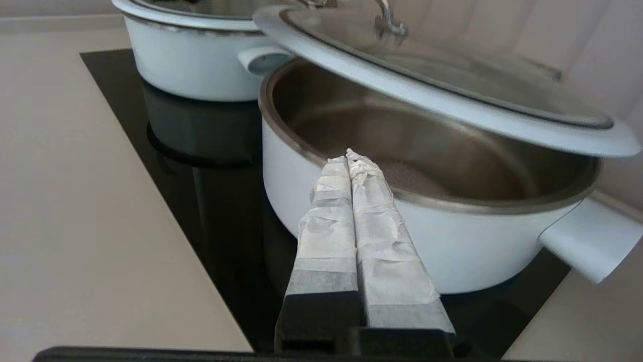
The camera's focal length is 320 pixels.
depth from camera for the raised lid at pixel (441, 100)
Around 0.19 m.
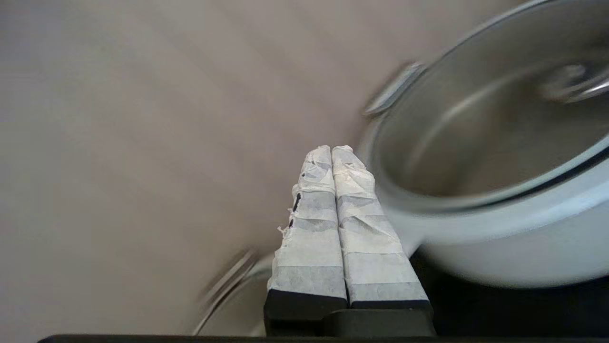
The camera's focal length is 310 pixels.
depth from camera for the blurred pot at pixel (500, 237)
Around 0.27 m.
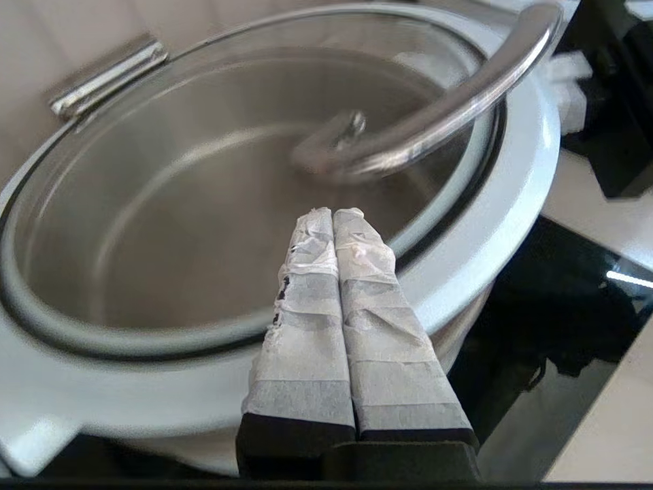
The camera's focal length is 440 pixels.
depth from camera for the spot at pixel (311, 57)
Around 0.38 m.
